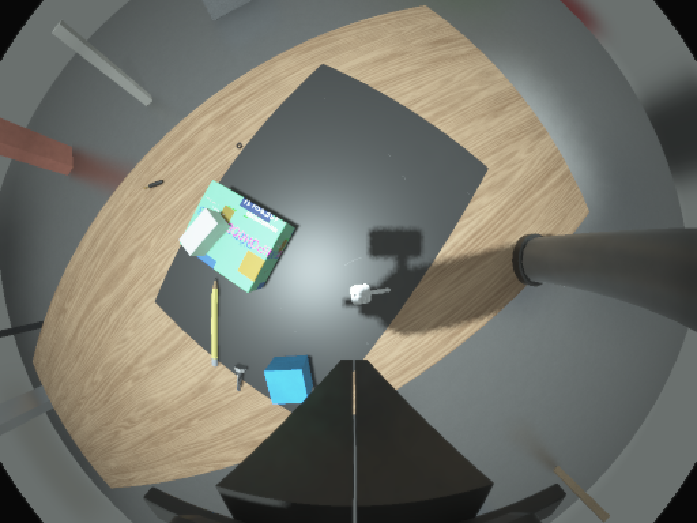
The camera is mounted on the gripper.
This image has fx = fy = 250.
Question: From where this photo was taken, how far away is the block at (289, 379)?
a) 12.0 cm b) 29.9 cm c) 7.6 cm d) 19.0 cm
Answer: b) 29.9 cm

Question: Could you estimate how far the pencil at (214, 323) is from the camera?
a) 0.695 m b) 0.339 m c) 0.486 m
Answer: b) 0.339 m

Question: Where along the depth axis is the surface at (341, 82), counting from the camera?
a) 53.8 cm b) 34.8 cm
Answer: b) 34.8 cm

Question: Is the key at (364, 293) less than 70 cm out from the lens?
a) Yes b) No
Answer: a) Yes

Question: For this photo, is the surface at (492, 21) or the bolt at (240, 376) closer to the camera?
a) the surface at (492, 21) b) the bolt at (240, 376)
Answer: b) the bolt at (240, 376)

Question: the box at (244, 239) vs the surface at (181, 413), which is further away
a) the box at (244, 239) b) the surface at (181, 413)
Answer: b) the surface at (181, 413)

